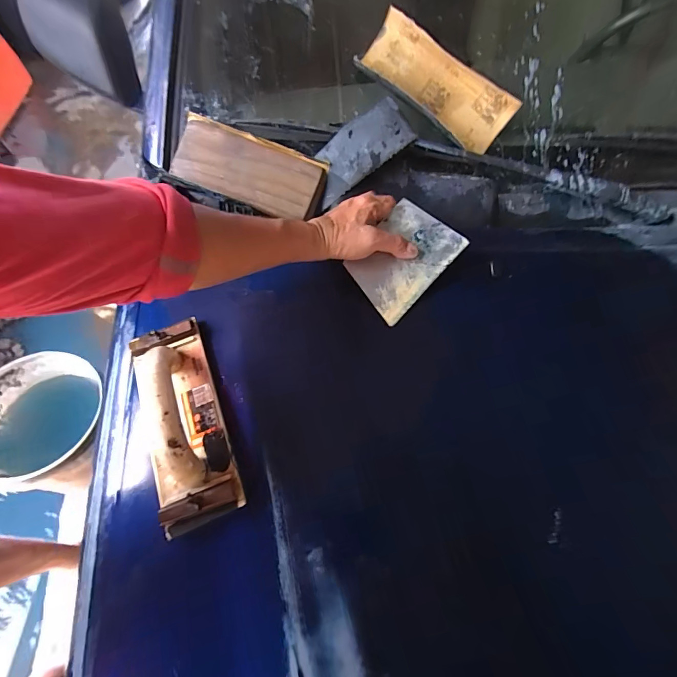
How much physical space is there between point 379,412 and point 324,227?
264mm

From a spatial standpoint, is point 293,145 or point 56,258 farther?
point 293,145

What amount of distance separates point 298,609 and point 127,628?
0.45 metres

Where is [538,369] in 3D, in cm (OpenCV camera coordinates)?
(27.7, 4.3, 53.6)

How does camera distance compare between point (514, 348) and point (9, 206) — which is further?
point (514, 348)

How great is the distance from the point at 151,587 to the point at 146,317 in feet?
1.51

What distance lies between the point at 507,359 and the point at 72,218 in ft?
1.68

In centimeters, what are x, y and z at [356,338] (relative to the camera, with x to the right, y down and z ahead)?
(2.5, 0.0, 53.7)

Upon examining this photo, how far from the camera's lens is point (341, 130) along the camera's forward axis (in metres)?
0.58

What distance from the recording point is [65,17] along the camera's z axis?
700 mm

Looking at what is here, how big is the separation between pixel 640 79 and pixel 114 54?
1257mm

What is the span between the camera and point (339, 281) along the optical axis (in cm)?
51.3

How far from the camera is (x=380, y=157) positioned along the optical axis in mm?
583

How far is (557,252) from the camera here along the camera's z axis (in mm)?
541

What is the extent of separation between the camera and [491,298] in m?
0.52

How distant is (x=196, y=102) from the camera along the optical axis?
2.045 feet

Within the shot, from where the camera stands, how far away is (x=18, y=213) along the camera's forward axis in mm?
238

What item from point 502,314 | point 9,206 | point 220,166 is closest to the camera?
point 9,206

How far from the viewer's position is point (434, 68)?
0.60m

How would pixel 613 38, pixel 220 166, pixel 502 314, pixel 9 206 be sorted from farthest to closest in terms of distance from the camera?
pixel 613 38 → pixel 220 166 → pixel 502 314 → pixel 9 206

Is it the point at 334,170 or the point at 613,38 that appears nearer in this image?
the point at 334,170

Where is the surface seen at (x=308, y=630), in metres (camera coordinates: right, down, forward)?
(-0.027, 0.263, 0.350)

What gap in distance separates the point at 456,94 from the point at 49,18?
744mm
